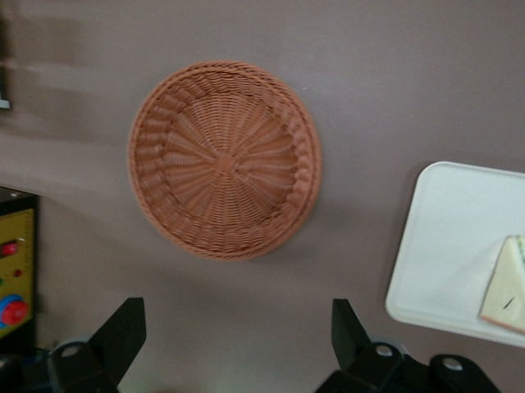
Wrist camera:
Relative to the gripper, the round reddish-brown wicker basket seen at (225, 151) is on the left.
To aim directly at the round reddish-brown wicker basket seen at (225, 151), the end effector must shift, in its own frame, up.
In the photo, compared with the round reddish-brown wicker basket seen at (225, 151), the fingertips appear lower.
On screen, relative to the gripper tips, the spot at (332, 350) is lower.
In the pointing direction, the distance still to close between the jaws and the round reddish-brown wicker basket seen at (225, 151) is 353 mm.
